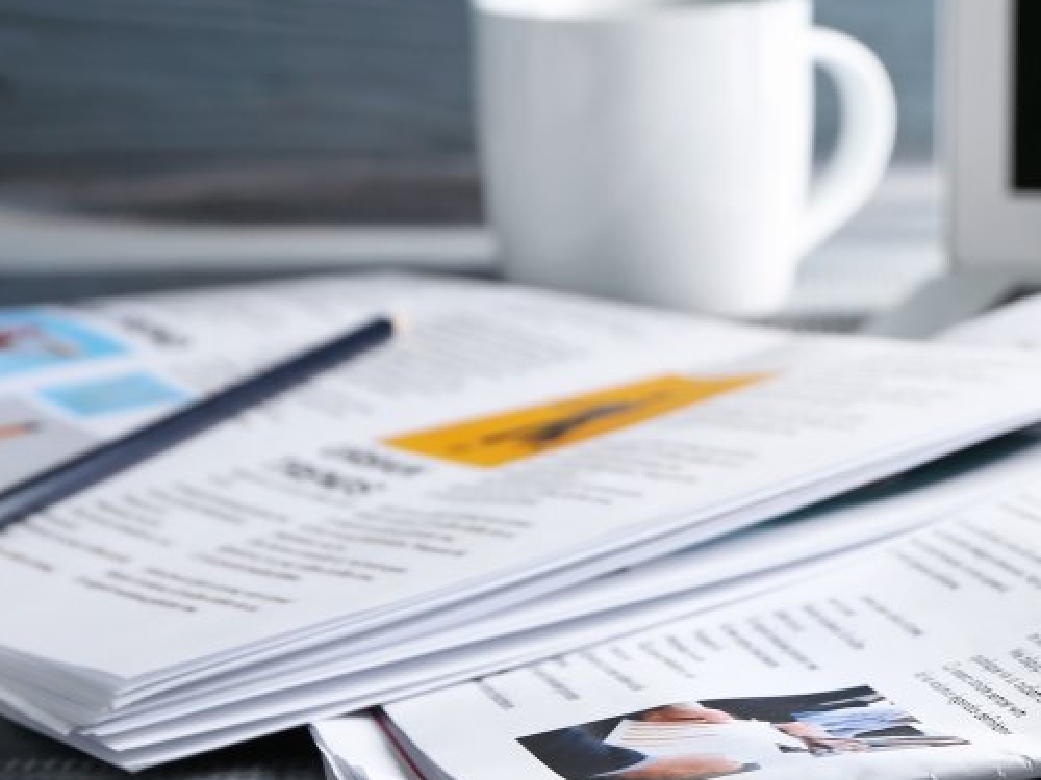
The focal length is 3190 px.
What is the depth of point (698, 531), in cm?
66.1
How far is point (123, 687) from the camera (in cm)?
61.4
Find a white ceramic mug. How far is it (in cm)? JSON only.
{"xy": [667, 136], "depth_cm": 92.1}
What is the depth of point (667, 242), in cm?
93.3
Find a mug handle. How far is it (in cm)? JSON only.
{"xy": [854, 134], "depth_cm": 99.7}
